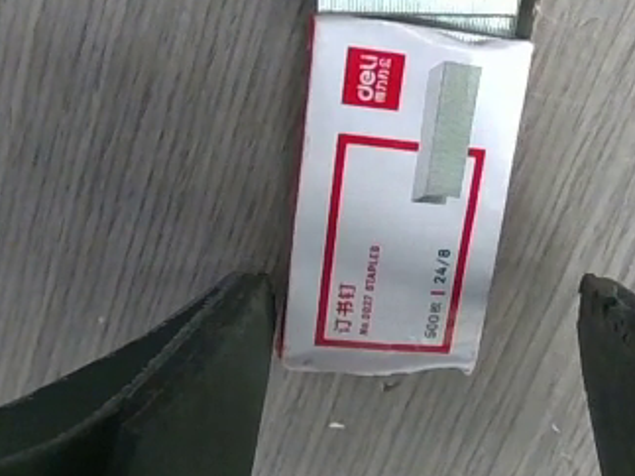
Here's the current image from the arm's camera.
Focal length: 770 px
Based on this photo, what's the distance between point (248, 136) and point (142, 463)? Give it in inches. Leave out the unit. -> 2.9
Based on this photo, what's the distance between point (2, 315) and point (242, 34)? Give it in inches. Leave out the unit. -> 2.9
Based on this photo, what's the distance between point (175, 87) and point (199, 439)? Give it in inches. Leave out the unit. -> 2.6
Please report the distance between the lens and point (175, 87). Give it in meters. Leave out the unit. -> 0.145
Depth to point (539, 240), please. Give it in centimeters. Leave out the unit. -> 15.6
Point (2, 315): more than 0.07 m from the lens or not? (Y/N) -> Y.
